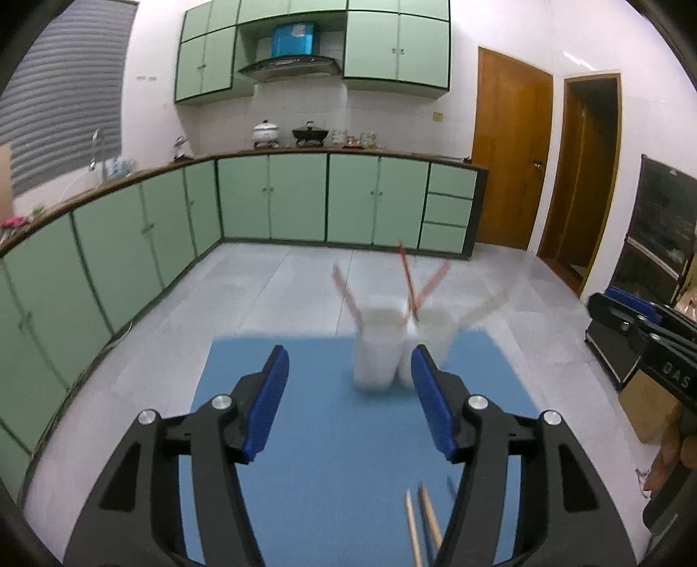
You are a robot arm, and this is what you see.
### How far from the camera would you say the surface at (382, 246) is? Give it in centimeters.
Close to 213.7cm.

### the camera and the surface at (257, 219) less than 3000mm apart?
Yes.

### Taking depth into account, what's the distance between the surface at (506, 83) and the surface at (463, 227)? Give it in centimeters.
approx 164.2cm

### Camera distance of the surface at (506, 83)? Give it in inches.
Roughly 66.6in.

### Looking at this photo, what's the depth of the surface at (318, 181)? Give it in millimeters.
Roughly 1903mm from the viewpoint.

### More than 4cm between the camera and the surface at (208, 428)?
Yes.

